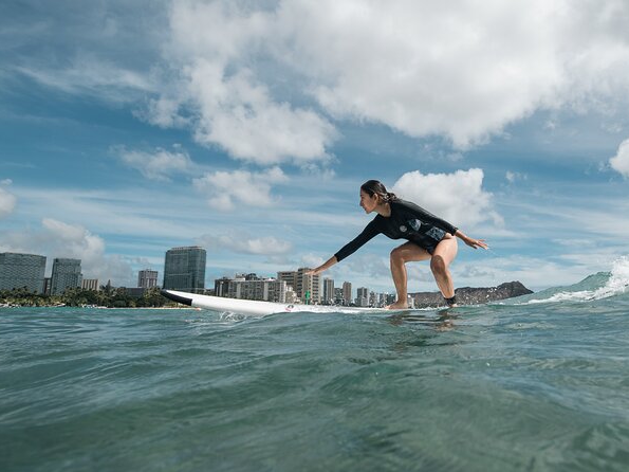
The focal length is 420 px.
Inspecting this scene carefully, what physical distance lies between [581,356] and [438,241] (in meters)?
5.01

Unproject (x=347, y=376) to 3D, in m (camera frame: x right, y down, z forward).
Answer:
(0.26, 1.10, 3.29)

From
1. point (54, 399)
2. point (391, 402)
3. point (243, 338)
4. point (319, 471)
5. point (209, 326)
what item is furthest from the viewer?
point (209, 326)

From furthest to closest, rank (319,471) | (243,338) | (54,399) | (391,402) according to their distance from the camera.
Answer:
(243,338) > (54,399) > (391,402) > (319,471)

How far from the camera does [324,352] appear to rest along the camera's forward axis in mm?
4248

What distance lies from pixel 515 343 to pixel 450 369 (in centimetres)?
169

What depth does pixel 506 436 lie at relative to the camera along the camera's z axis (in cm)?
210

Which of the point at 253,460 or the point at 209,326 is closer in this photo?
the point at 253,460

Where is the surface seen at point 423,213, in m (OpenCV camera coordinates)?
(2.18, -0.45, 8.40)

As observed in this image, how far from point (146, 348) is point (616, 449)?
16.2ft

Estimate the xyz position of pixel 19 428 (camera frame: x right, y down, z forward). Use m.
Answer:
(-1.85, 1.21, 2.64)

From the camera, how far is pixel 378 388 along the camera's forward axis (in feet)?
9.70

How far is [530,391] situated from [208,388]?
2282 millimetres

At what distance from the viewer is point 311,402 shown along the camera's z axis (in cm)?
281

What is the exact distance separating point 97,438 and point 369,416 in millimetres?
1562

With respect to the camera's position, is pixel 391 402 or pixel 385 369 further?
pixel 385 369

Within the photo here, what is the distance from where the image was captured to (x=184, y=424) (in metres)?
2.53

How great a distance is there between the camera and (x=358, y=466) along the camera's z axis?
189 cm

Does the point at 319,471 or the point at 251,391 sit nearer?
the point at 319,471

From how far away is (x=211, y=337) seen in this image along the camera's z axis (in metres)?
6.21

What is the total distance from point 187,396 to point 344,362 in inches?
54.8

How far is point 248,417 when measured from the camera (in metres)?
2.60

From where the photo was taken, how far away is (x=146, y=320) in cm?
1228
